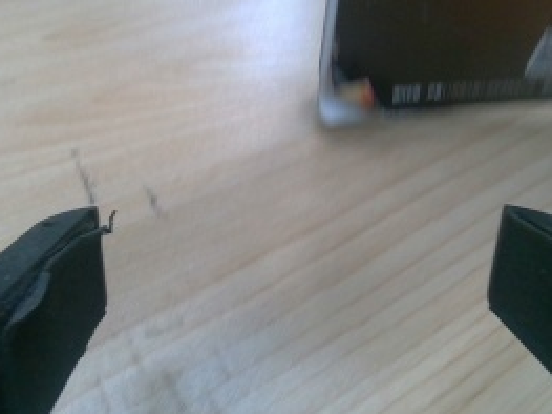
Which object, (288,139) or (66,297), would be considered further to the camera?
(288,139)

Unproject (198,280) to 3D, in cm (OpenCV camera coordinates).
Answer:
(-2.8, 2.6, 15.9)

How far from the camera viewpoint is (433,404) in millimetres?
144

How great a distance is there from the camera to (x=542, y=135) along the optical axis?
0.705 ft

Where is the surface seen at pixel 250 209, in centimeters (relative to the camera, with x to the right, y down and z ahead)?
(-1.0, 0.1, 17.8)

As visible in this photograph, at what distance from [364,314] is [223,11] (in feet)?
0.59

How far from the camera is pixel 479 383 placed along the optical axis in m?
0.15

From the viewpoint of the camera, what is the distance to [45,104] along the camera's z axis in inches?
7.79

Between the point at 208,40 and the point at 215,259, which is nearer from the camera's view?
the point at 215,259

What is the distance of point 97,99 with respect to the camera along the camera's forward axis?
202 mm

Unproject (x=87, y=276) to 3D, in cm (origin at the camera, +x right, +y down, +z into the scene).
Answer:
(-3.5, 1.3, 8.3)

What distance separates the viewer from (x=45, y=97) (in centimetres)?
20.0

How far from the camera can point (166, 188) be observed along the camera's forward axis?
179 mm

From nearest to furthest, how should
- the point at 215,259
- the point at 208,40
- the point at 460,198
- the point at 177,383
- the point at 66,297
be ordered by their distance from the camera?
the point at 66,297
the point at 177,383
the point at 215,259
the point at 460,198
the point at 208,40

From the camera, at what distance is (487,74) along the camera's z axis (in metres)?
0.19

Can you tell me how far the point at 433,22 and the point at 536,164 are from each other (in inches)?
3.18

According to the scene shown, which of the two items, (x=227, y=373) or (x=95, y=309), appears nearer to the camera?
(x=95, y=309)

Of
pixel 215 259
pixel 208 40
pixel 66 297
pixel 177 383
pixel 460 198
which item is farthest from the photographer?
pixel 208 40

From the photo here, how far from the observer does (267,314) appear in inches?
6.09

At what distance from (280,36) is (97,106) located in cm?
10.1

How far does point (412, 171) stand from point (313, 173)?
4.2 centimetres

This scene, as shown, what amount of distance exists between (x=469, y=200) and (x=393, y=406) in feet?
0.30

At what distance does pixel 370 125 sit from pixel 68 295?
0.534 ft
